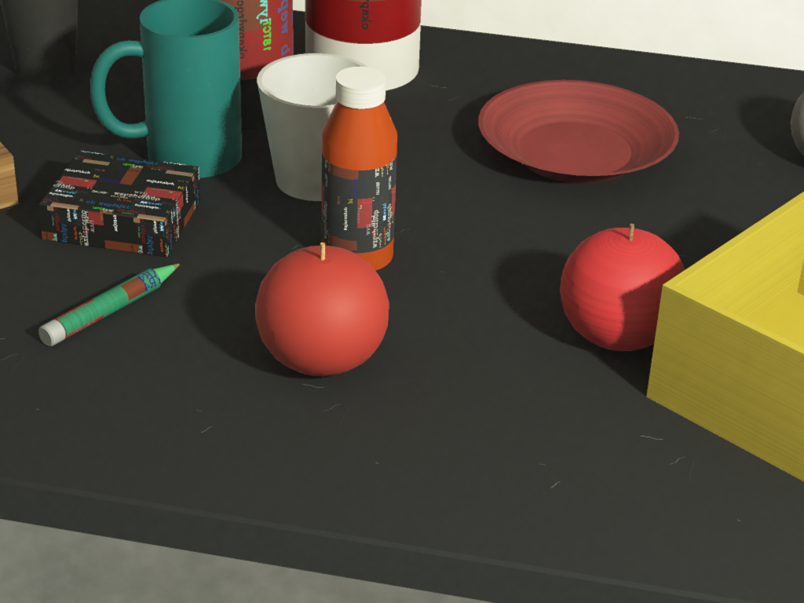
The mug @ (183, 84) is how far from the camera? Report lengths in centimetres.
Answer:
111.0 cm
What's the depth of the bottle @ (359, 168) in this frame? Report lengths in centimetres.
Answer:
101.7 cm
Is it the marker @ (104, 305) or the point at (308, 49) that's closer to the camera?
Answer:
the marker @ (104, 305)
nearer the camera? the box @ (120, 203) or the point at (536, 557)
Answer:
the point at (536, 557)
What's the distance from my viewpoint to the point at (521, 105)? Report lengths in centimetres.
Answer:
122.4 cm
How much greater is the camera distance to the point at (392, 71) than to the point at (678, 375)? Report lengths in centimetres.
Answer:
32.3 cm
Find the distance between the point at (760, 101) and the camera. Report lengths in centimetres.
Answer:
127.3 cm
